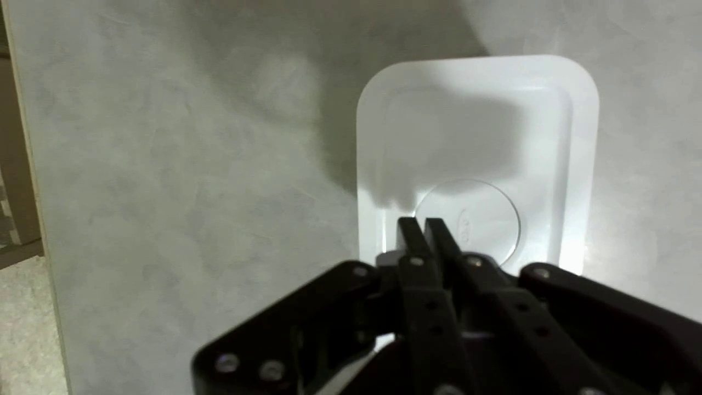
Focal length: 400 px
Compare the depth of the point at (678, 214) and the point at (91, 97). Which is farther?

Of the point at (678, 214) and the point at (91, 97), the one with the larger depth is the point at (91, 97).

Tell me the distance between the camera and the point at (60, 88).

The z-distance from the camera to the point at (60, 88) is 16.8 inches.

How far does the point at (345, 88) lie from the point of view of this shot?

From the look of it, the point at (345, 88) is 14.1 inches from the camera.

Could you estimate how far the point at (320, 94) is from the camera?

Along the camera's viewing axis, the point at (320, 94) is 14.4 inches out.

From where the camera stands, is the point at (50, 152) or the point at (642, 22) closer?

Of the point at (50, 152) and the point at (642, 22), nearest the camera position is the point at (642, 22).

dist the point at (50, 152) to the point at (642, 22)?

Measured point to point, the point at (50, 152) and the point at (642, 22) are 22.8 inches apart.

